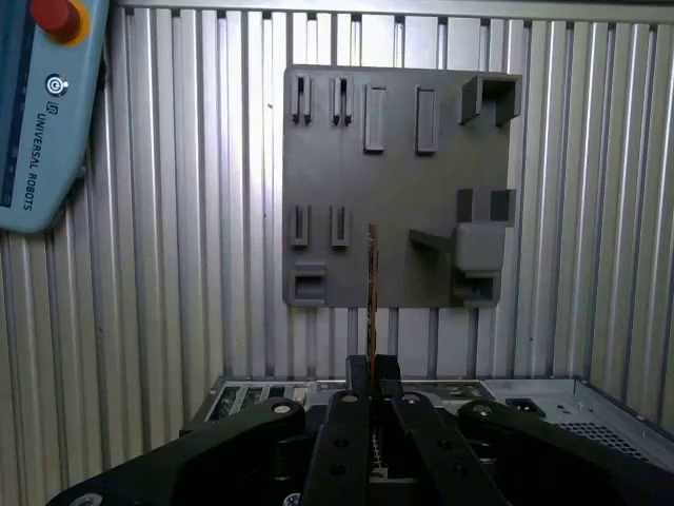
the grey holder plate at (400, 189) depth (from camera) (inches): 14.9
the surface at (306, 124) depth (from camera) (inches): 14.5
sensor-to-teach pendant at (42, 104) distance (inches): 12.9
